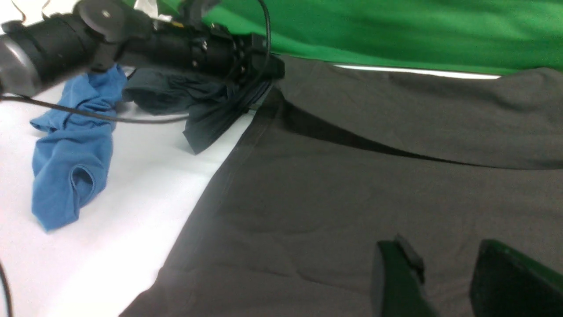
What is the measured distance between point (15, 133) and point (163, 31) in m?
0.49

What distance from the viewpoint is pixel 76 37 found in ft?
1.26

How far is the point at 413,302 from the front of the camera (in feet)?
0.28

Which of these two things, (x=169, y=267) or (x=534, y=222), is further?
(x=169, y=267)

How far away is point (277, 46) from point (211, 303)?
0.42 meters

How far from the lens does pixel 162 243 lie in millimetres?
512

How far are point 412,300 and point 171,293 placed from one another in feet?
1.40

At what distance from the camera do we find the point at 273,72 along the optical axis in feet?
1.87

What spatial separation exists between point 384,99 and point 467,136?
0.13 meters

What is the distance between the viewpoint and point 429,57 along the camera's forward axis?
0.57 metres

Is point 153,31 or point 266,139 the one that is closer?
point 153,31

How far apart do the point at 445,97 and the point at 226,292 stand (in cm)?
38.0

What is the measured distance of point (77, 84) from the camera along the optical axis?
669 mm

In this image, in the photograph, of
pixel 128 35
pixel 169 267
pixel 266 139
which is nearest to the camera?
pixel 128 35

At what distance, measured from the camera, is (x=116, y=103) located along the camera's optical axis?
70.6 centimetres

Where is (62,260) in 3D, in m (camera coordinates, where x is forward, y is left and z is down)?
(0.533, 0.302, 0.126)

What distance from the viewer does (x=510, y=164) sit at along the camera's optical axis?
0.46 m

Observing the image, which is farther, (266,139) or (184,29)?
(266,139)

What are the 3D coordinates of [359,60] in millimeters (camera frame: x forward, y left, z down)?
(621, -108, -164)

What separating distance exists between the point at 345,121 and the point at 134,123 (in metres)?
0.36

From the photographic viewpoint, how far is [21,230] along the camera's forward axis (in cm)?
58.5

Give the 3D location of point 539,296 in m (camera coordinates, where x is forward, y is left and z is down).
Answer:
(0.083, -0.052, 0.027)

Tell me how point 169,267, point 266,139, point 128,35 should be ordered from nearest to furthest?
point 128,35, point 169,267, point 266,139
